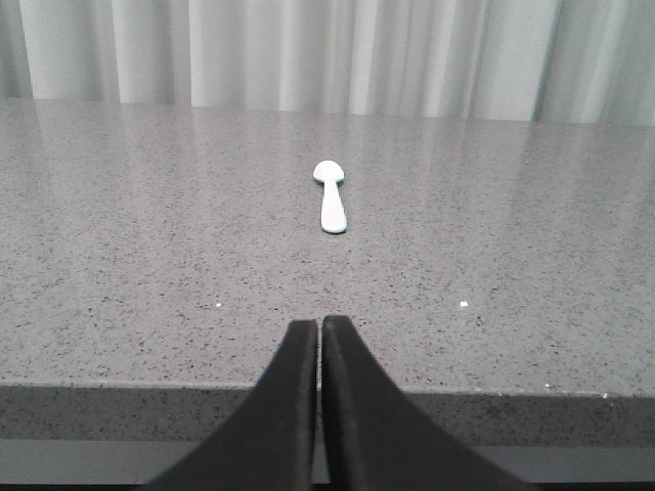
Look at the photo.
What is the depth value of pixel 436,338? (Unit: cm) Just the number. 30.7
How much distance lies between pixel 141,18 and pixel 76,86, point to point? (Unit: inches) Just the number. 6.5
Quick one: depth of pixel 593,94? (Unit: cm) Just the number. 86.6
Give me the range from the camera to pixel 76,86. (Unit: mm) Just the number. 868
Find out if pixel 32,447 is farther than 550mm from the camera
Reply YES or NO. NO
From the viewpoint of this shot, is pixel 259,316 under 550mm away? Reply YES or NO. YES
